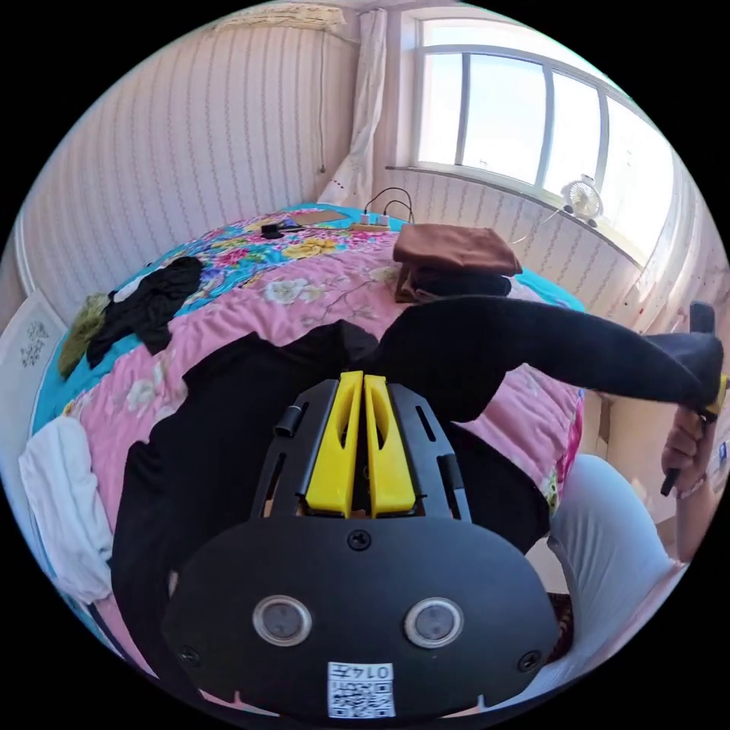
Relative to the camera, is pixel (307, 214) nearer than pixel (184, 327)?
No
Any idea how far pixel (395, 287) is from pixel (307, 214) (cm)?
About 109.5 centimetres
What's the depth to pixel (312, 182) (cm)?
About 136.1 centimetres
Camera distance of pixel (395, 287) (cm)?
About 54.9 centimetres
